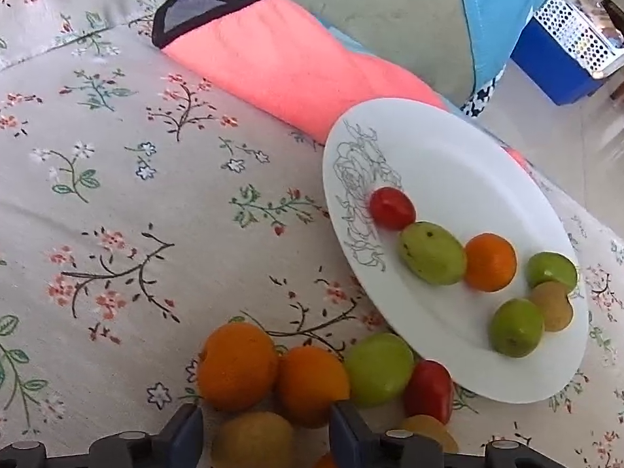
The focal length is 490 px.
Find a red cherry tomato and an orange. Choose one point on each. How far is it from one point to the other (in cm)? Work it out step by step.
Red cherry tomato: at (390, 209), depth ≈ 23.4 cm
Orange: at (237, 362), depth ≈ 16.5 cm
Offset across the image ≈ 9.7 cm
Depth offset = 23.4 - 16.5 = 6.9 cm
Distance = sqrt(offset across the image^2 + depth offset^2) = sqrt(9.7^2 + 6.9^2) = 11.9 cm
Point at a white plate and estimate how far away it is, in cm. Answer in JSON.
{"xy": [459, 179], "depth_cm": 29.6}
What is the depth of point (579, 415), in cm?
25.1
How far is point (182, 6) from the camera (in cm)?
30.4
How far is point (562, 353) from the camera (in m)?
0.249
